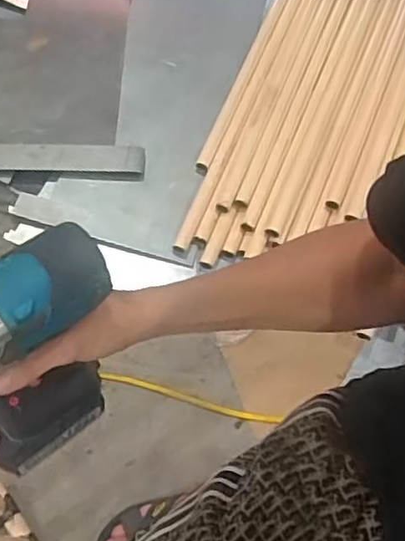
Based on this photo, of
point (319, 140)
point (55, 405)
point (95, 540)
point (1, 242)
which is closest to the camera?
point (55, 405)

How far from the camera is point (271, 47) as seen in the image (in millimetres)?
1308

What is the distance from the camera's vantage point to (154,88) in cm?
124.8

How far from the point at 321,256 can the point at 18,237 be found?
75.9 cm

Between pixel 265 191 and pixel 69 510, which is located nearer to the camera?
pixel 69 510

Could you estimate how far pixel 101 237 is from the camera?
1108 millimetres

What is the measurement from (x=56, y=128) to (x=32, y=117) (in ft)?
0.173

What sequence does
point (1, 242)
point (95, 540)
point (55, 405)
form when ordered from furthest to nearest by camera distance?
point (1, 242) → point (95, 540) → point (55, 405)

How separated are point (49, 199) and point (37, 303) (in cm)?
77.5

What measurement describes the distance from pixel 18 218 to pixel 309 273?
2.478ft

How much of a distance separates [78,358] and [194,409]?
59.9cm

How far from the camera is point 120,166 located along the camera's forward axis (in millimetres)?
1145

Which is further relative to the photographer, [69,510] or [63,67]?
[63,67]

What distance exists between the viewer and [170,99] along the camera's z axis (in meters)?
1.250

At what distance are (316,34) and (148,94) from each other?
420 mm

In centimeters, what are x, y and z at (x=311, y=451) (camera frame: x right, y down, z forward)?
(8.1, 13.6, 49.4)

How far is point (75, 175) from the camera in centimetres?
113.2

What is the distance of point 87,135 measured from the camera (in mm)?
1161

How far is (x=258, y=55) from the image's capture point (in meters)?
1.284

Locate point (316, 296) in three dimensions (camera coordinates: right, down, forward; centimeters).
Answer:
(8.5, 1.8, 48.3)

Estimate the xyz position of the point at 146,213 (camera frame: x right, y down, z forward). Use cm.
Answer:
(-11.0, -11.1, 114.9)

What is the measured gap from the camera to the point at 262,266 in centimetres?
48.6

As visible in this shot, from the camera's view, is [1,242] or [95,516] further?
[1,242]
